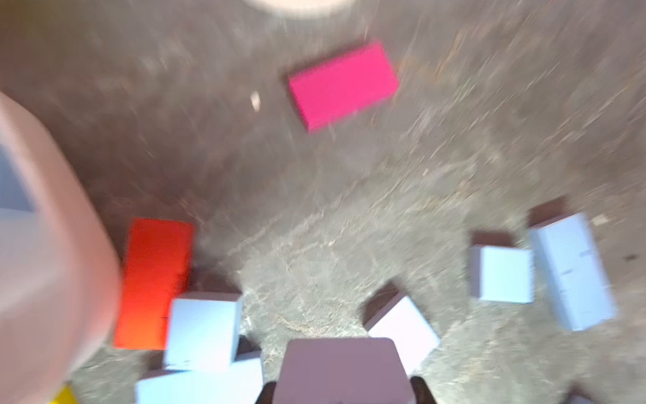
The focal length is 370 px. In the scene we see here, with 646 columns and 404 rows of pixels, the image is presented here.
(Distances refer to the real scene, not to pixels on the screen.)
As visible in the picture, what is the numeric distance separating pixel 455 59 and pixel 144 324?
9.18 inches

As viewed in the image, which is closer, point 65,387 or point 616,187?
point 65,387

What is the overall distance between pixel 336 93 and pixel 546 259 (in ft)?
0.518

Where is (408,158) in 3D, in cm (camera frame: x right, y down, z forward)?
(5.4, -2.6, 22.6)

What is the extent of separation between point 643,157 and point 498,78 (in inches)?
4.49

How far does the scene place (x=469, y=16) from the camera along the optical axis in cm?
24.0

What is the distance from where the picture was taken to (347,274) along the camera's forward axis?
21.7 cm

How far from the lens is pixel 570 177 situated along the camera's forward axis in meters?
0.235

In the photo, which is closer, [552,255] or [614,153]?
[552,255]

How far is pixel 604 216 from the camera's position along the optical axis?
0.234 metres

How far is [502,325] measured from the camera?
0.221 meters

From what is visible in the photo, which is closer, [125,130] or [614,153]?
[125,130]

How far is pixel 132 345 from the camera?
0.190 meters

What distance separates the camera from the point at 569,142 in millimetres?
237

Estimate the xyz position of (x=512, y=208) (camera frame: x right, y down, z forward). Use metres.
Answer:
(0.122, 0.003, 0.229)

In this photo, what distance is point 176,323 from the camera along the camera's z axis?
0.587ft

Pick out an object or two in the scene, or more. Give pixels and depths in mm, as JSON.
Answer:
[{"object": "table", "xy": [617, 92], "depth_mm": 244}]

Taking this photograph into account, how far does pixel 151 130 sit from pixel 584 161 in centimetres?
27.4
